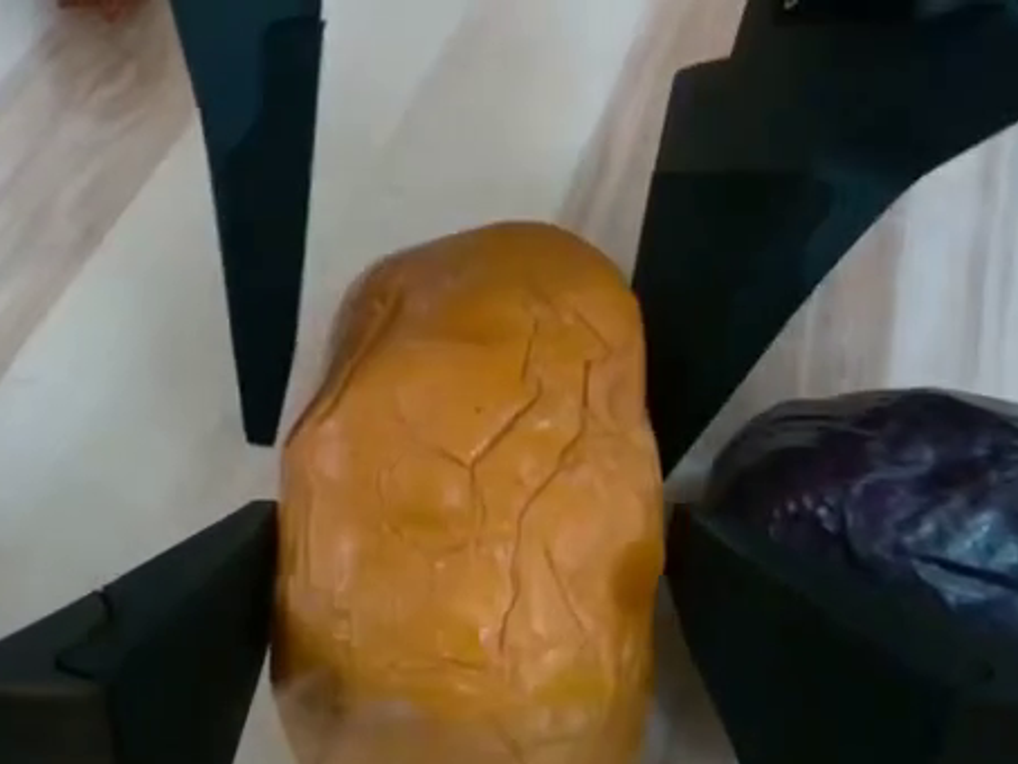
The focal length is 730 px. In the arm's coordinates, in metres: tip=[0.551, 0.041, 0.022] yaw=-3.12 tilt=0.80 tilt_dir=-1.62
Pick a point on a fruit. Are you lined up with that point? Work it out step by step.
Fruit: pixel (464, 495)
Where the gripper would land if it went straight down: (478, 533)
Gap right in the picture ≈ -0.006 m
Gap up in the picture ≈ -0.003 m
Picture right, in the arm's axes = (cos(yaw), sin(yaw)) = (cos(-3.12), sin(-3.12)) = (-1.000, -0.022)
Picture up, in the arm's axes = (-sin(yaw), cos(yaw)) = (0.022, -1.000)
Move = gap right × picture right + gap up × picture up = -0.006 × (-1.000, -0.022) + (-0.003) × (0.022, -1.000) = (0.006, 0.003) m
Target = tip + move = (0.551, 0.041) + (0.006, 0.003) = (0.557, 0.044) m
Distance to move = √(0.006² + 0.003²) = 0.007 m
Lined up (within 0.02 m)? 0.007 < 0.02, so yes
